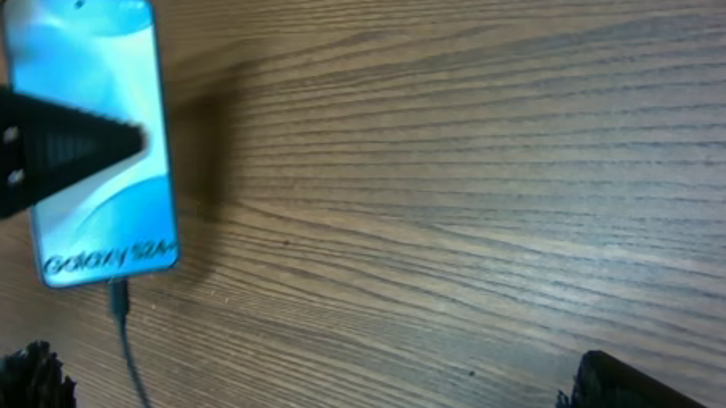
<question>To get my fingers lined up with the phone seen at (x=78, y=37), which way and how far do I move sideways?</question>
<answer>left: 13.4 cm</answer>
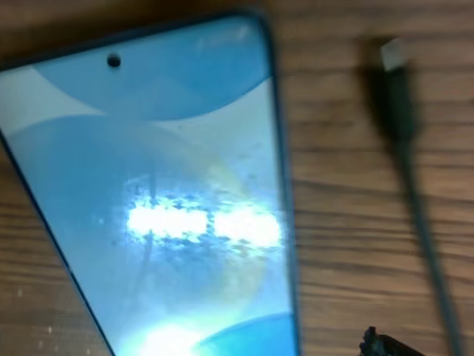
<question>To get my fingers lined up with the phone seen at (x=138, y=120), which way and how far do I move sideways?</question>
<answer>left: 1.0 cm</answer>
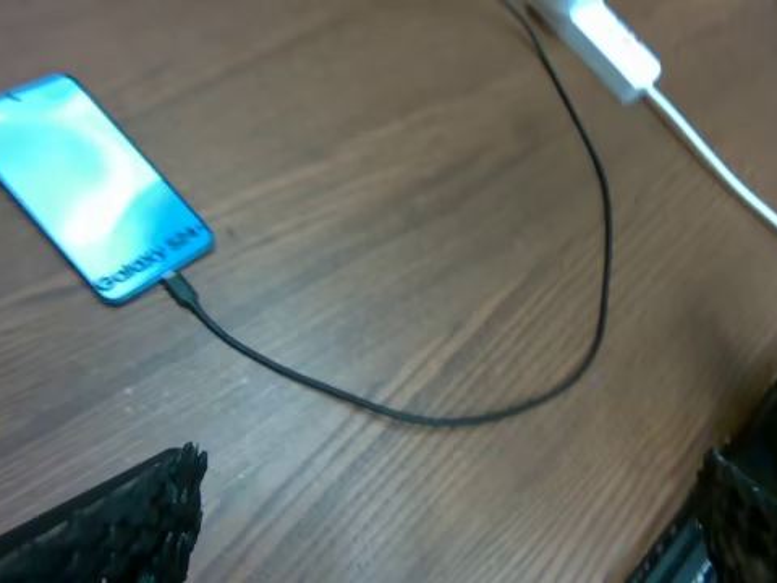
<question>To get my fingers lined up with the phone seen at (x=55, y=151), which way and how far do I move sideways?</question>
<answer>left: 25.1 cm</answer>
